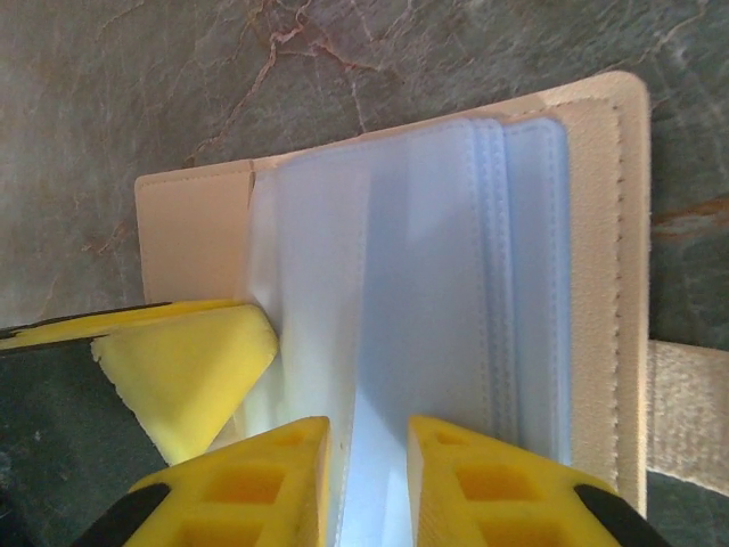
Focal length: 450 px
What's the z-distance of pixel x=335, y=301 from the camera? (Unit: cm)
~10.5 centimetres

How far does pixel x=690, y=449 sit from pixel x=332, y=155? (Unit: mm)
~87 millimetres

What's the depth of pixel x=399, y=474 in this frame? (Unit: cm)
~9.7 centimetres

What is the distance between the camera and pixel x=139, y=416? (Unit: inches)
~3.6 inches

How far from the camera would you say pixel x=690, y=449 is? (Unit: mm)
~69 millimetres

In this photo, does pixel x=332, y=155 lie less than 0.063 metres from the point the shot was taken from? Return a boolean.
False

